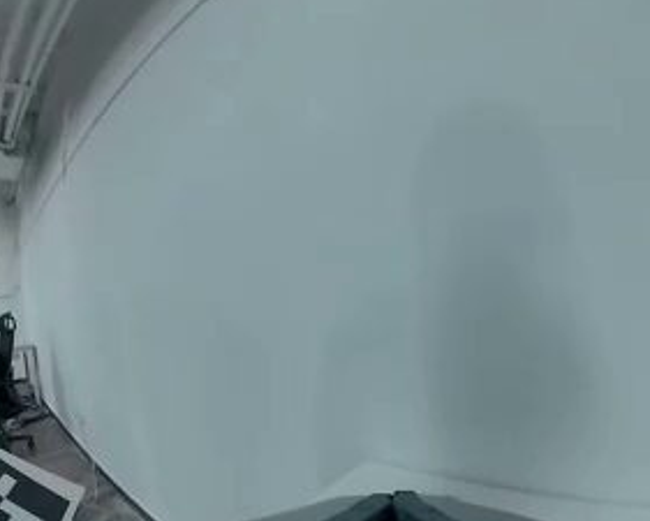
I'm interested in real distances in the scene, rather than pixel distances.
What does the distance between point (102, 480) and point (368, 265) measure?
215.9 centimetres

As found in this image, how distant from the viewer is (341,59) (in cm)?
68.6

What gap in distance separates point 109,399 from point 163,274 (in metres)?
0.933

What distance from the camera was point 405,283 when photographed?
56.5 cm

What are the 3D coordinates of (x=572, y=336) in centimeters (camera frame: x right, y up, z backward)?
(33.2, -9.6, -39.0)

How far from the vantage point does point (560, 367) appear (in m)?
0.396

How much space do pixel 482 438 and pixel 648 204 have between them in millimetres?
419

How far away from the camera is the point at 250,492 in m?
0.835

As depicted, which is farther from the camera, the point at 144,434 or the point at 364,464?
the point at 144,434

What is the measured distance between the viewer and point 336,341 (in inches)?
25.75

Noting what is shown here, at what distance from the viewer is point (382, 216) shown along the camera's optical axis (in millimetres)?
602

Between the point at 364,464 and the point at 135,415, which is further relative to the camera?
the point at 135,415

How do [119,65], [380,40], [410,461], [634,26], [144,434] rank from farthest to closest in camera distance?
[119,65] → [144,434] → [380,40] → [410,461] → [634,26]

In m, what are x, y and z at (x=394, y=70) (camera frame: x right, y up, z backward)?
(0.115, 0.349, -0.604)

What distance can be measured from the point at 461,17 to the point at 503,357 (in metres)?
0.571

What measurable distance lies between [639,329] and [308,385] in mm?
599

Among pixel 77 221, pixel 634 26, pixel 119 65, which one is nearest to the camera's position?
pixel 634 26

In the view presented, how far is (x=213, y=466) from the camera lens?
947 mm

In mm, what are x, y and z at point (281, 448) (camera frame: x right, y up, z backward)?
(-116, -433, -753)

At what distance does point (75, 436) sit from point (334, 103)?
2.945 m

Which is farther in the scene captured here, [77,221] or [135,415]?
[77,221]

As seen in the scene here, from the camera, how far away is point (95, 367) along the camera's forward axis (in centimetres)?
169.4

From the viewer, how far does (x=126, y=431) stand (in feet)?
4.729
